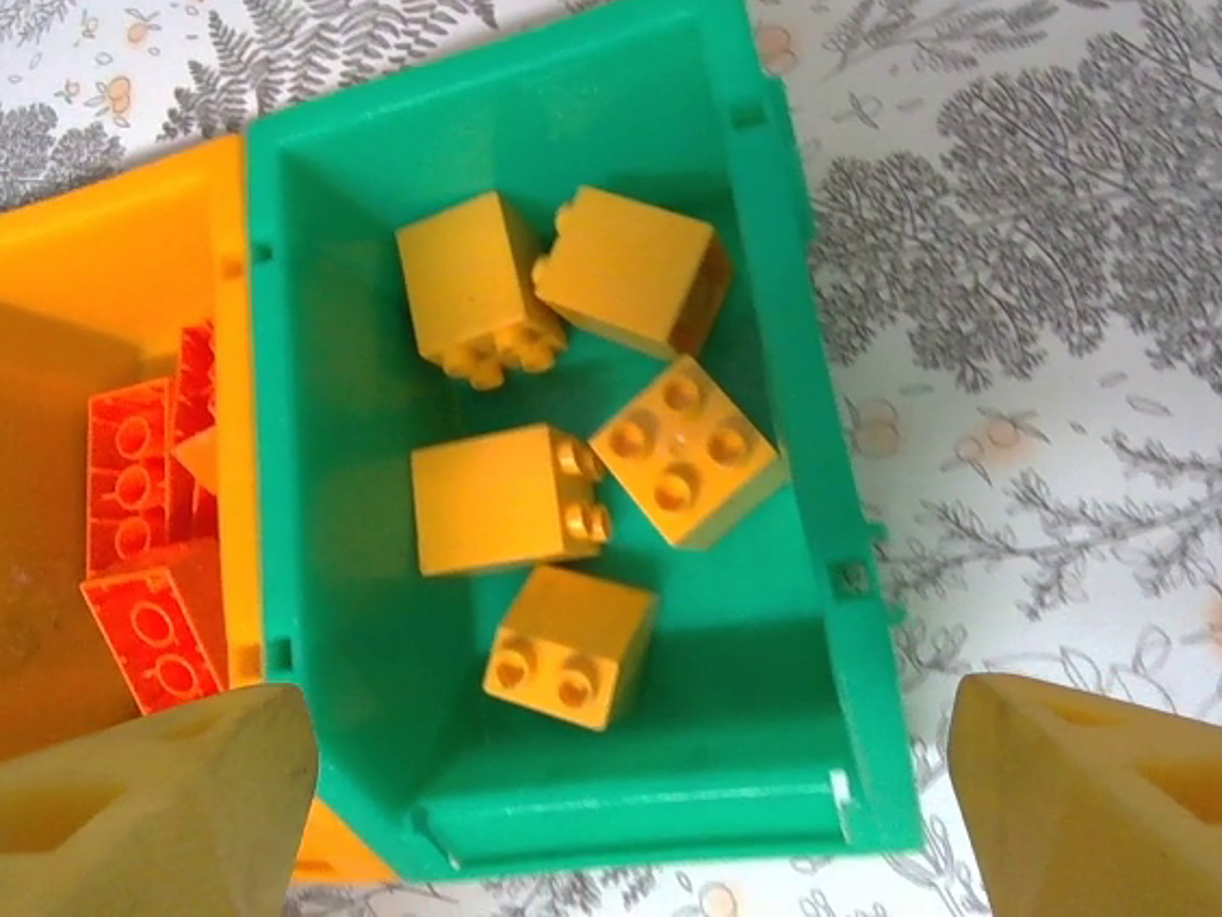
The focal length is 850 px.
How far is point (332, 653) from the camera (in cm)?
17.4
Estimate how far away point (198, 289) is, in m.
0.256
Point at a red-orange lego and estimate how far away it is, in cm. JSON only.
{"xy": [154, 603], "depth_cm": 22.2}
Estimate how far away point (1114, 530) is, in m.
0.199
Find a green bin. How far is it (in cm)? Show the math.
Position in the image: (761, 744)
Opposite edges: (488, 45), (611, 864)
Apparent span = sqrt((611 - 488)**2 + (864 - 45)**2) = 828 px
Physical span ~ 18.1 cm
Distance = focal length * physical span / apparent span = 850 * 18.1 / 828 = 18.6 cm
